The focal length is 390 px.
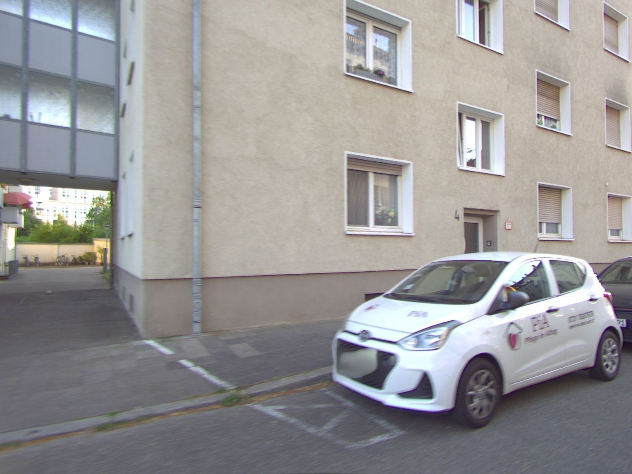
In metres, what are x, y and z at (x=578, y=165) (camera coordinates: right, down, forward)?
(8.27, -2.17, 12.08)

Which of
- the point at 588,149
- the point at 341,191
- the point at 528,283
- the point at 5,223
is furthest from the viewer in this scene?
the point at 5,223

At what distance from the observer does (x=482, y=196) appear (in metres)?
9.70

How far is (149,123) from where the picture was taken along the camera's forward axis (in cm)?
595

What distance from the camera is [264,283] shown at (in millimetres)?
6844

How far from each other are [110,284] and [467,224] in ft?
38.8

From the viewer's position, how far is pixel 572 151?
468 inches

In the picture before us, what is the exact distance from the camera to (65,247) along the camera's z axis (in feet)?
139

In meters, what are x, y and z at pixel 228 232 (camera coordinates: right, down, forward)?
(-1.45, -0.07, 6.53)

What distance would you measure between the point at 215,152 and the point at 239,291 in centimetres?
226

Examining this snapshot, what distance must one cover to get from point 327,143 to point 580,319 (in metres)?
4.97

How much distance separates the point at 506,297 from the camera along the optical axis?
3.64 meters

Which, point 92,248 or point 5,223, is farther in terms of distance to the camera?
point 92,248

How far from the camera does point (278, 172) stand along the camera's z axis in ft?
22.8

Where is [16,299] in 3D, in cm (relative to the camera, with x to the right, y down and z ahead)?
(-728, 146, 960)

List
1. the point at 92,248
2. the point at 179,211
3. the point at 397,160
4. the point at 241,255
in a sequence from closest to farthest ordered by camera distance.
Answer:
the point at 179,211, the point at 241,255, the point at 397,160, the point at 92,248

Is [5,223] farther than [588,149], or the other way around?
[5,223]

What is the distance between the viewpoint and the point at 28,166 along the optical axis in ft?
35.2

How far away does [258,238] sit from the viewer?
6789 mm

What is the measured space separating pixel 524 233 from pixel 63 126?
13222 millimetres

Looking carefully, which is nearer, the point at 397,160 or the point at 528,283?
the point at 528,283

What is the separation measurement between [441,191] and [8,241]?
40477mm

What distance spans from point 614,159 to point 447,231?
28.6ft
